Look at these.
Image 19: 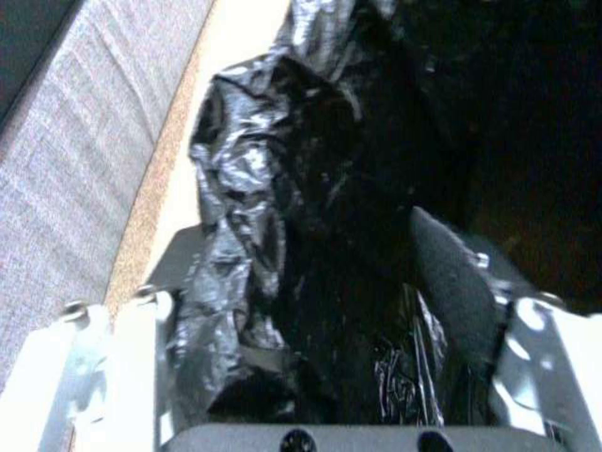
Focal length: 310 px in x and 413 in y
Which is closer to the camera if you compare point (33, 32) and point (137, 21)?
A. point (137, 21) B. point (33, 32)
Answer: B
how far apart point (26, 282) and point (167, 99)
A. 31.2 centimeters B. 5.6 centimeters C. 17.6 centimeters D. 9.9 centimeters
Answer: A
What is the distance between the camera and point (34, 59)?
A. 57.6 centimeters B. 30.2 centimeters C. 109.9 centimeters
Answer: B
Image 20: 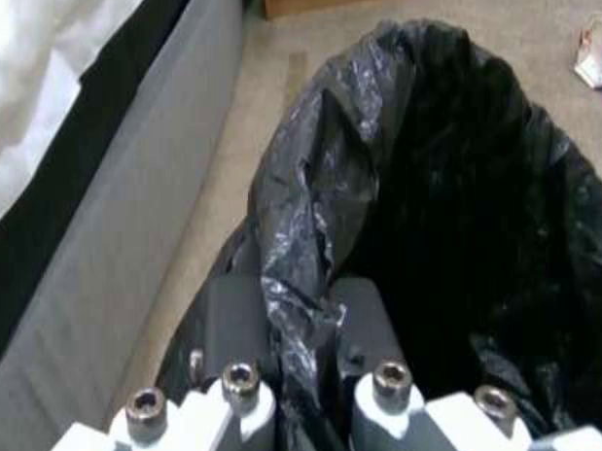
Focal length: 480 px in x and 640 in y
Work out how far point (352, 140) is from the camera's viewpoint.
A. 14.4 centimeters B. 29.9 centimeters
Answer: A
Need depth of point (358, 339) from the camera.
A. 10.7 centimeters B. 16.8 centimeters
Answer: A
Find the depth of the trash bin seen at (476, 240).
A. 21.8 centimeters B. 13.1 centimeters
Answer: A
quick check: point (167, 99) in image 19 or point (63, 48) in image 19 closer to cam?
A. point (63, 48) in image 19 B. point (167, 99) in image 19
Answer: A
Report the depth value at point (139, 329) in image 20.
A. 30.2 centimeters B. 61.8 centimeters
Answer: B
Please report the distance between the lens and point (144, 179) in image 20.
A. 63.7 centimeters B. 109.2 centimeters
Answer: A
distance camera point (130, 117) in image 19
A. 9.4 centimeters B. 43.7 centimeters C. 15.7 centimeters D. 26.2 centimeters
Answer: B
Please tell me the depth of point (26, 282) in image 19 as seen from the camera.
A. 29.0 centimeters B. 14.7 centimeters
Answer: A
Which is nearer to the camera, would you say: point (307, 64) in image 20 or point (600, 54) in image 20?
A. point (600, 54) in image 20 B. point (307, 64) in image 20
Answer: A
